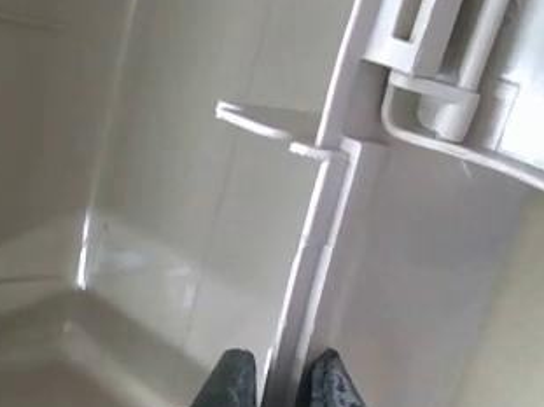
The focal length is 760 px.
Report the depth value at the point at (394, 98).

12.4 cm

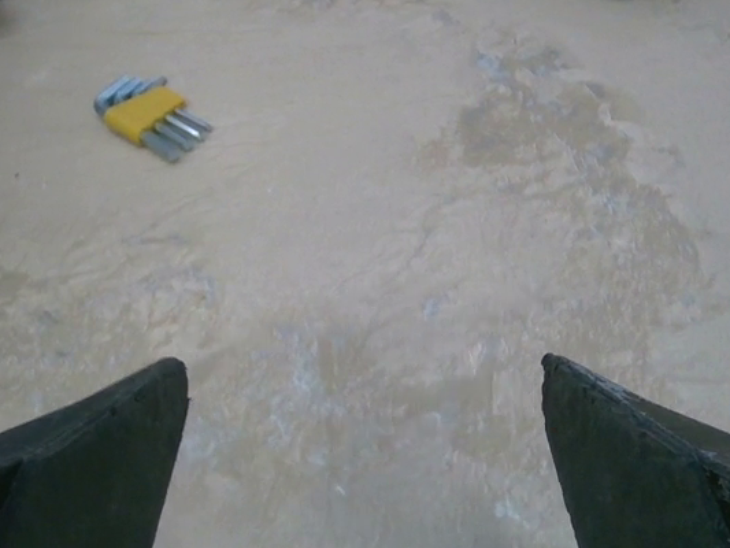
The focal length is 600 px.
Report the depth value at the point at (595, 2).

31.8 cm

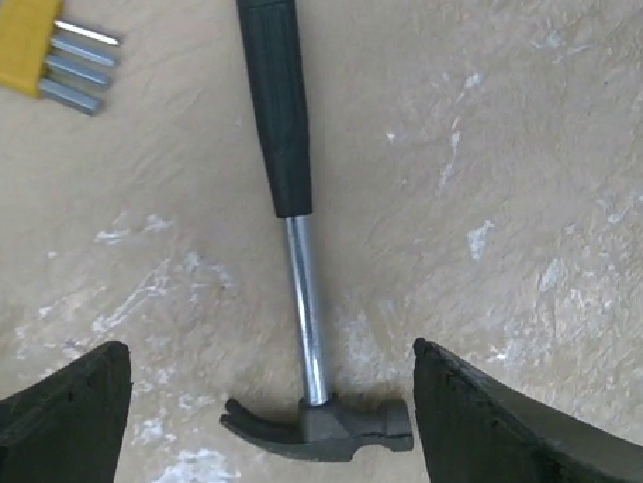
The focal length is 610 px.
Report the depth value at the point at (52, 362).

21.8 cm

